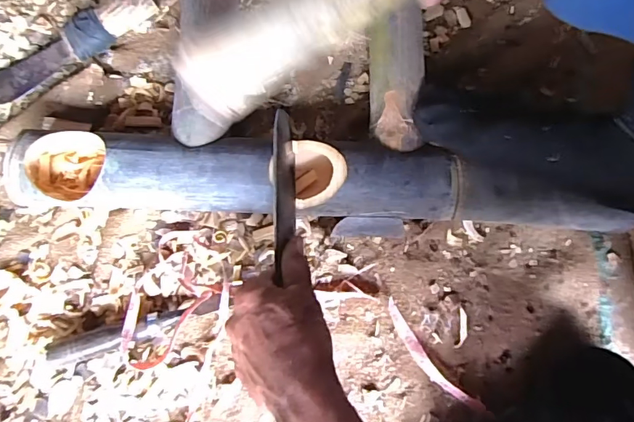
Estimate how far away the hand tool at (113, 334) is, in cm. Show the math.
Edges: (46, 358), (219, 302)
Actual span across the line of sight ≈ 18.4 cm
Apparent span = √((219 − 46)² + (358 − 302)²) = 182 px
Focal length ≈ 460 px
Depth = focal length × actual span / apparent span = 460 × 18.4 / 182 = 46.5 cm
